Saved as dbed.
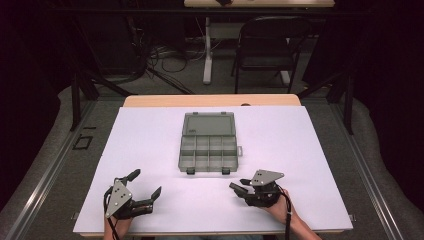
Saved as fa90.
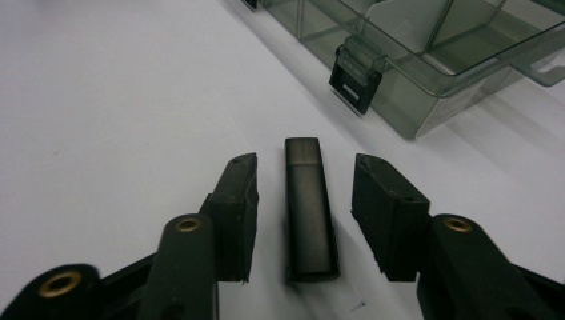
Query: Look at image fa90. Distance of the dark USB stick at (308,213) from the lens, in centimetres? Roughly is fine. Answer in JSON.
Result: {"answer_cm": 11}
